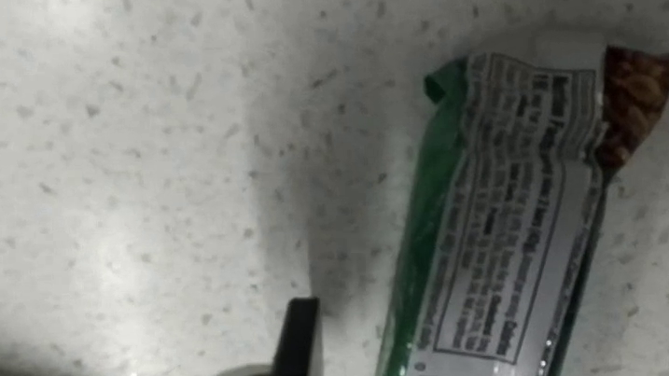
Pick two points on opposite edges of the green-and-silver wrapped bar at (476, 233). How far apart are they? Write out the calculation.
True span ≈ 4.1 cm
Edges: (410, 209), (585, 273)
Span in pixels = sqrt((585 - 410)^2 + (273 - 209)^2) = 186 px
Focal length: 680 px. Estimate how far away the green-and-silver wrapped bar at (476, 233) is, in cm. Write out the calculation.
Depth = focal length * true span / span in pixels = 680 * 4.1 / 186 = 15.0 cm
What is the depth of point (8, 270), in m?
0.164
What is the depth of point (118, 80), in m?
0.153
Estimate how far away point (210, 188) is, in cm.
16.1
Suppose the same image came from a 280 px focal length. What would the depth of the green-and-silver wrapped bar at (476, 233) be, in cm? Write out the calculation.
Depth = focal length * true span / span in pixels = 280 * 4.1 / 186 = 6.2 cm
